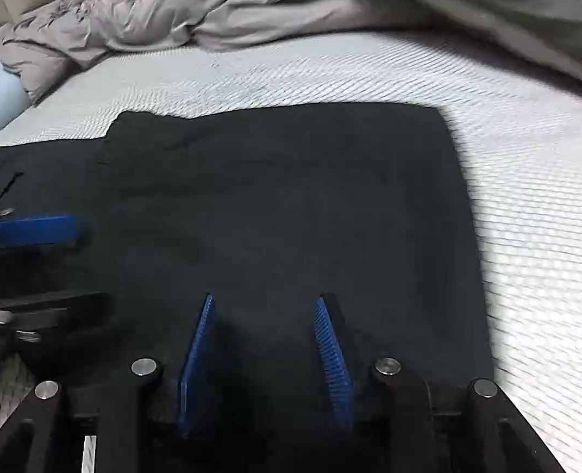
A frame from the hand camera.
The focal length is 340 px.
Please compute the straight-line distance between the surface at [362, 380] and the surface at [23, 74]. They're about 32.8in apart.
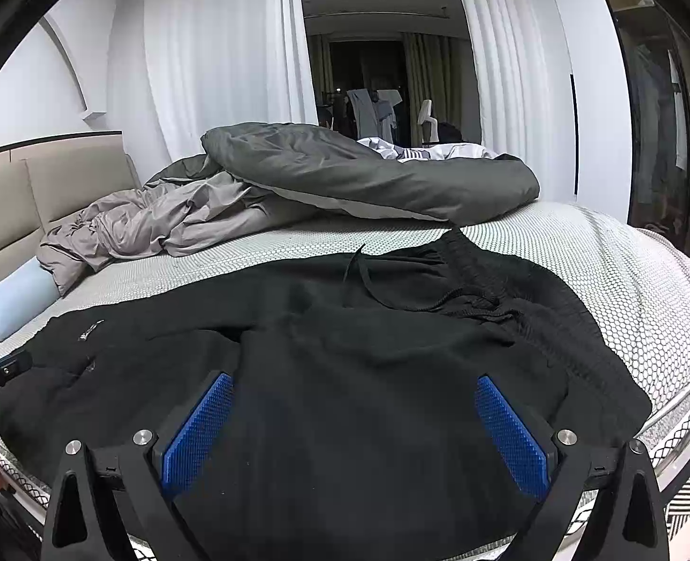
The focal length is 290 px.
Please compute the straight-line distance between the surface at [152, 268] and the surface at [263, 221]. They're about 13.7in apart.
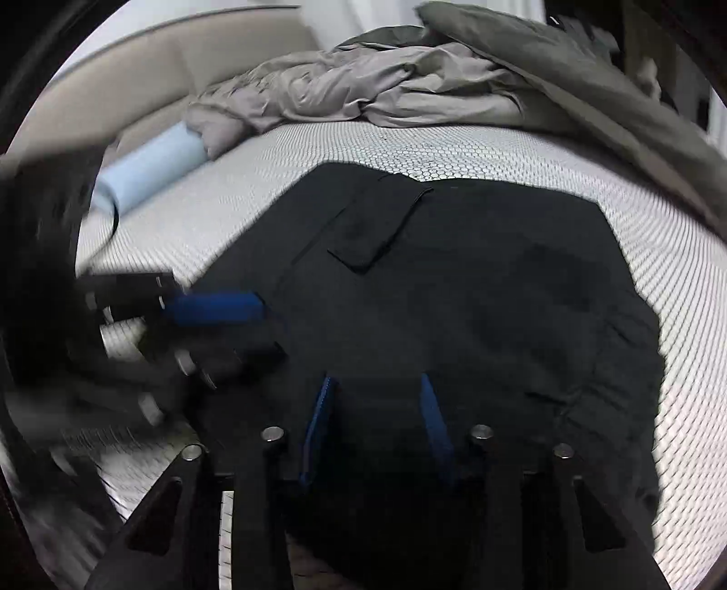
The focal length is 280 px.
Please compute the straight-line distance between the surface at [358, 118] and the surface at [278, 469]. They're about 27.0in apart.
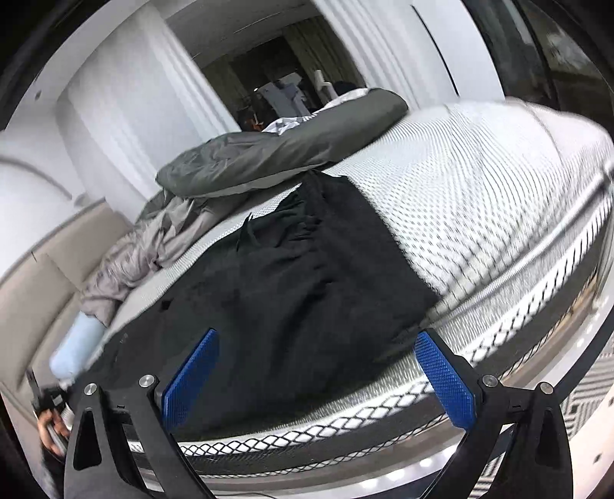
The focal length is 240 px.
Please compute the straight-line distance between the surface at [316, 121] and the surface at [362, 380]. They're about 27.4in apart.
